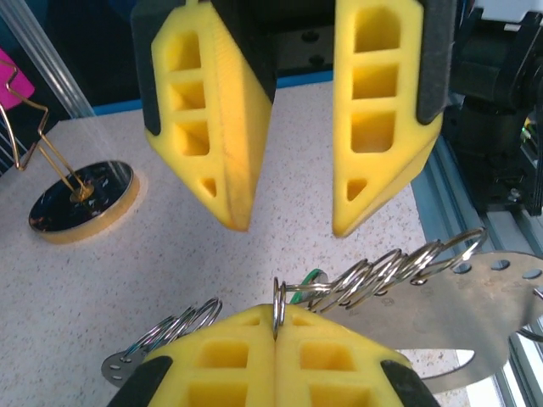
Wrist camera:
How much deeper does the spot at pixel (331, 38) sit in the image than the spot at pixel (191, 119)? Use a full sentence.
Along the optical axis, the spot at pixel (331, 38) is offset behind the spot at pixel (191, 119) by 3.0 cm.
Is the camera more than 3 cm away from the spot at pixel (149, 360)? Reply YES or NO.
YES.
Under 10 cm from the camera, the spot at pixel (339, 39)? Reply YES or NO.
YES.
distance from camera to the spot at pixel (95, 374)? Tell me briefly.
The spot at pixel (95, 374) sits 29.6 cm from the camera.
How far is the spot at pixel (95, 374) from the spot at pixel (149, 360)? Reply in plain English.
Straight-line distance, the spot at pixel (95, 374) to the spot at pixel (149, 360): 29.6 cm.
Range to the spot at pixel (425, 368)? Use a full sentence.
The photo places the spot at pixel (425, 368) at a depth of 24.4 cm.
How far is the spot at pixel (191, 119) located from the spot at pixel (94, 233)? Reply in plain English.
Straight-line distance, the spot at pixel (191, 119) to the spot at pixel (94, 233): 40.8 cm.
